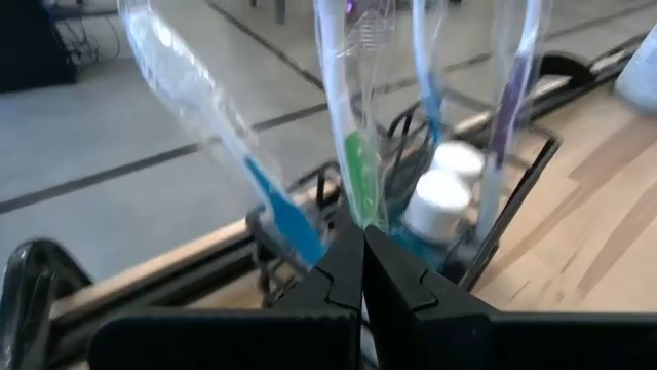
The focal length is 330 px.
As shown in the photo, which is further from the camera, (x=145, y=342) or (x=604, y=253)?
(x=604, y=253)

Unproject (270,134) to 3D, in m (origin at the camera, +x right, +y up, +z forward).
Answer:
(-0.320, 0.286, 1.772)

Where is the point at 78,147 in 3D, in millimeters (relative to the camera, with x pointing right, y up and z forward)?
(-1238, 198, 1616)

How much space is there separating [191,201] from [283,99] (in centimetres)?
94.2

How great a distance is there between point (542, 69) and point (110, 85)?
2.372 m

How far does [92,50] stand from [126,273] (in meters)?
2.673

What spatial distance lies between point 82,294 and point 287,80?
218.7cm

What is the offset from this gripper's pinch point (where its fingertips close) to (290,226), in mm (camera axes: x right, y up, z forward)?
(-25, 5, 10)

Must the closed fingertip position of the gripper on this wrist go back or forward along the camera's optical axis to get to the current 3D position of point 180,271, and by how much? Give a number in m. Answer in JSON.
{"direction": "forward", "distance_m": 0.095}

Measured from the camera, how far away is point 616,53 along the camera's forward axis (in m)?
0.523

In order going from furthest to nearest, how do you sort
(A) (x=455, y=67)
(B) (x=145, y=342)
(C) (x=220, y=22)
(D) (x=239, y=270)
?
(C) (x=220, y=22)
(A) (x=455, y=67)
(D) (x=239, y=270)
(B) (x=145, y=342)

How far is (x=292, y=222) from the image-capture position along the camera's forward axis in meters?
0.120

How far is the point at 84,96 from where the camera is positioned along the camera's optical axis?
195.4cm

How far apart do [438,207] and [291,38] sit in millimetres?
2961

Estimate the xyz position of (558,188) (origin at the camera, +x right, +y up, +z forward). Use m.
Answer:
(0.207, -0.001, 0.299)

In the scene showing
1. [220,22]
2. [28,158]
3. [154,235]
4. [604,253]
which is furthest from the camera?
[220,22]

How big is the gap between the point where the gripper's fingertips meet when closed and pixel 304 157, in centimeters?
155.5

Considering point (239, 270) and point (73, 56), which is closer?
point (239, 270)

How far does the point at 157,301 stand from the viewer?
0.190 m

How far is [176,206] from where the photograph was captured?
4.500 feet

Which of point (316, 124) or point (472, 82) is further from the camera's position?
point (472, 82)

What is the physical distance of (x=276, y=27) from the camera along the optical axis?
9.714 ft

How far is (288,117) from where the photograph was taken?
1905 millimetres

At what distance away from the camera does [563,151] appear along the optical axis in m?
0.342

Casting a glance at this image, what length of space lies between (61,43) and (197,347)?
260.8 centimetres

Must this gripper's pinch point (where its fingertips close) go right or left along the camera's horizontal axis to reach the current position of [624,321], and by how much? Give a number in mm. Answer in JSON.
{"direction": "right", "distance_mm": 21}

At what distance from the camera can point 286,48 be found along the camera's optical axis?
2.615 m
